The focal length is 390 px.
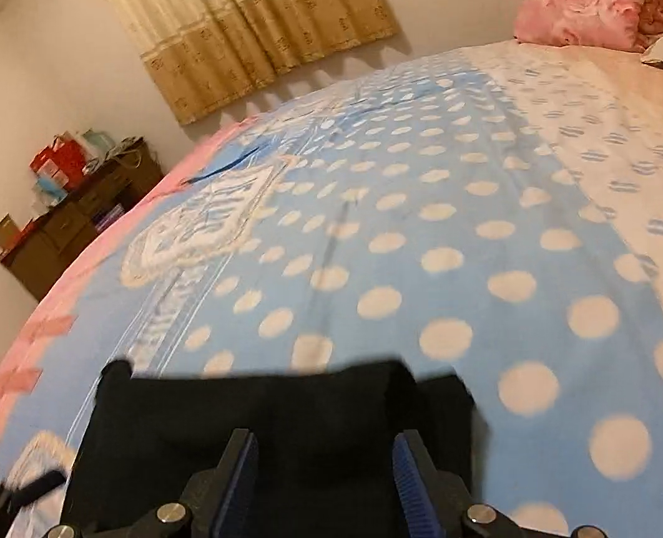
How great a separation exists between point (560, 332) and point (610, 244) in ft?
0.30

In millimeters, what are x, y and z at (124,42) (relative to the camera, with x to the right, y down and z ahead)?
(-1363, -1642, 2013)

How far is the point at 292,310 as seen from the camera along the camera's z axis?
29.8cm

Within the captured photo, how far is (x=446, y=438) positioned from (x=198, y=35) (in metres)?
2.52

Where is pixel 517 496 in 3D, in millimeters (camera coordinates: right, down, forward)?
(86, 98, 135)

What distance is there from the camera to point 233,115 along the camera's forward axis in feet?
7.67

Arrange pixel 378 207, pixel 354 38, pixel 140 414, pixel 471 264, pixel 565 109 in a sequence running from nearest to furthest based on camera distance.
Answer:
1. pixel 140 414
2. pixel 471 264
3. pixel 378 207
4. pixel 565 109
5. pixel 354 38

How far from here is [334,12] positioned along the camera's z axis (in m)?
1.81

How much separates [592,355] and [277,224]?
37.1 centimetres

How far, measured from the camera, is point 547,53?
2.371ft

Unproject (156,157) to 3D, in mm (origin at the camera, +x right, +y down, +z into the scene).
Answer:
(-1277, -880, 2570)

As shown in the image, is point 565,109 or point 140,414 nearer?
point 140,414

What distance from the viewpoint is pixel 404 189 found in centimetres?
38.4

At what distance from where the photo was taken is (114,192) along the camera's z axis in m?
2.15

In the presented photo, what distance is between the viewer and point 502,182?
32.8cm

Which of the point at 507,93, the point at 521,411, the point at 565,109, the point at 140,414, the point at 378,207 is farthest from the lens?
the point at 507,93

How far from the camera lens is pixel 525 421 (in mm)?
158

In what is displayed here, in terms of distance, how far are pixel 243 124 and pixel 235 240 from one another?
3.294ft

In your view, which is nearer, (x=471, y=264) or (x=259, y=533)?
(x=259, y=533)

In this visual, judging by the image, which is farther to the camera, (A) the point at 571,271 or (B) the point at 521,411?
(A) the point at 571,271

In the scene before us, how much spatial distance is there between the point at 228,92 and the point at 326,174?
6.696ft

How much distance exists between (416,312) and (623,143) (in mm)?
324

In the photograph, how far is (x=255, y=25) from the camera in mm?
1896
